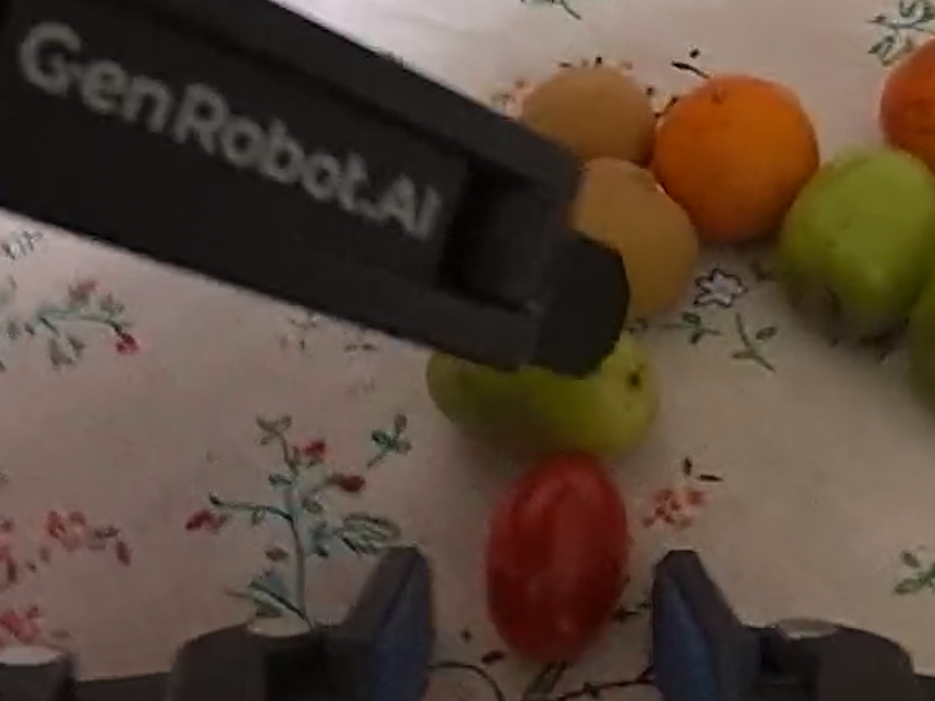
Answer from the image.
Give the true size of the red tomato along its longest axis. Say it as you would aloud.
Three centimetres
how wide would u say the red tomato is
Say it as you would aloud.
Two centimetres
How far away from the viewer does the red tomato sit? Say it as you would aloud.
Sixteen centimetres
